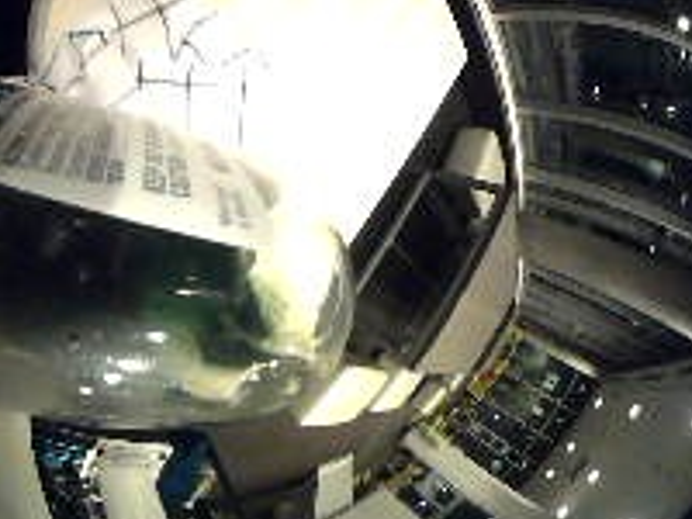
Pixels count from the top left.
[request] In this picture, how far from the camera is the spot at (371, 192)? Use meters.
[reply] Looks like 0.452 meters.
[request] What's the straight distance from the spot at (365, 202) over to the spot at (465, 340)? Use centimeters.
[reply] Around 126.3 centimeters.
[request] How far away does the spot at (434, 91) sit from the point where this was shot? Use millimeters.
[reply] 465 millimeters.
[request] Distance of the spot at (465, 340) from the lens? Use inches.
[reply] 54.8 inches from the camera.
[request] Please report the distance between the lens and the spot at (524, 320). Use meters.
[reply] About 4.497 meters.
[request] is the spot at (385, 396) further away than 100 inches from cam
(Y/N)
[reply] N
